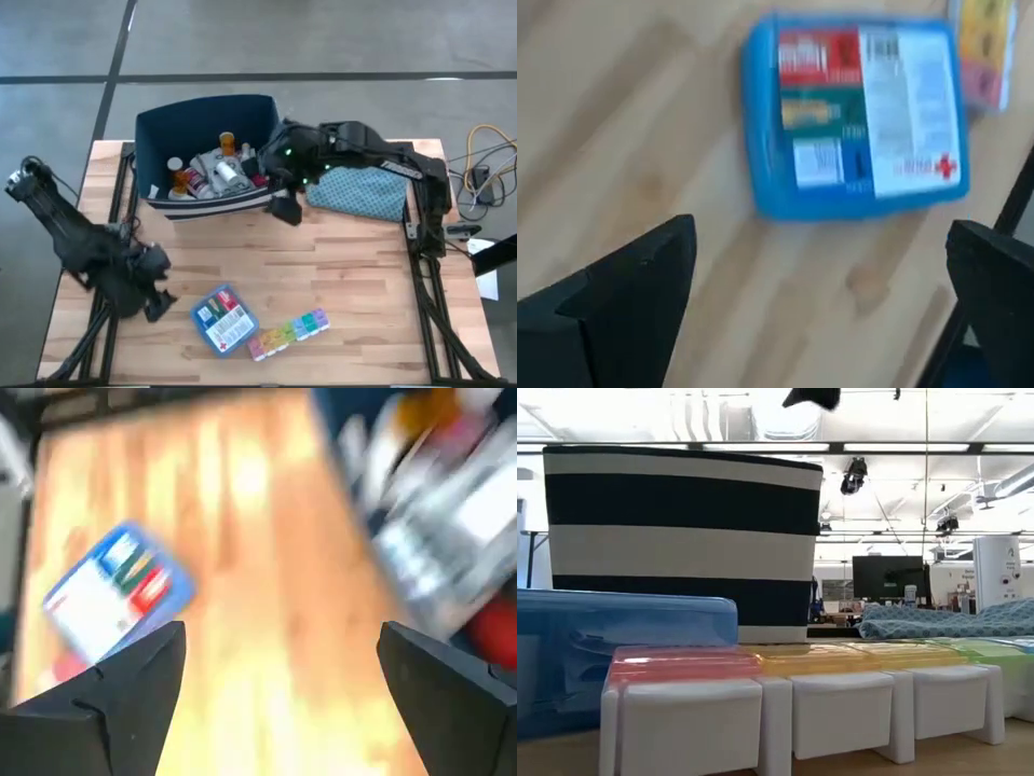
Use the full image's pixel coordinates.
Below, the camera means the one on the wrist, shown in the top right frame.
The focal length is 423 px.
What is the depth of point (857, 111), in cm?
30.2
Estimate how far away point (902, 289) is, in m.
0.358
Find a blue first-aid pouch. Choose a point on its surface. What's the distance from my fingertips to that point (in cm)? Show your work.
Where the fingertips would meet: pixel (821, 234), depth ≈ 11.0 cm
Blue first-aid pouch: pixel (857, 115), depth ≈ 30.2 cm
Ahead = object depth - fingertip depth = 30.2 - 11.0 = 19.2 cm
Right of the fingertips ≈ 4.3 cm
Down from the fingertips ≈ -5.2 cm
Distance = √(ahead² + right² + down²) = √(19.2² + 4.3² + (-5.2)²) = 20.4 cm
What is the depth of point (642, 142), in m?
0.290
